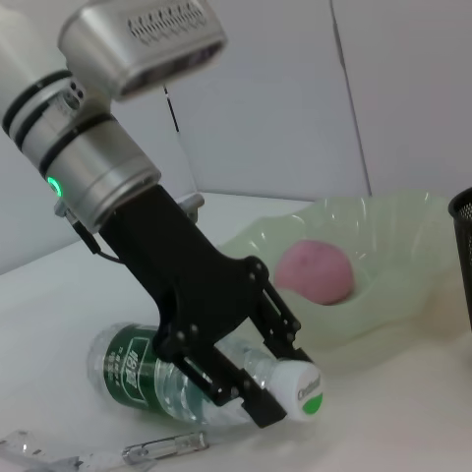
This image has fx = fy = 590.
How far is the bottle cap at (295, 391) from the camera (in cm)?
31.0
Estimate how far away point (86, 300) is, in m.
0.704
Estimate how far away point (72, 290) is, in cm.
75.5
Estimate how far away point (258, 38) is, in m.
0.769
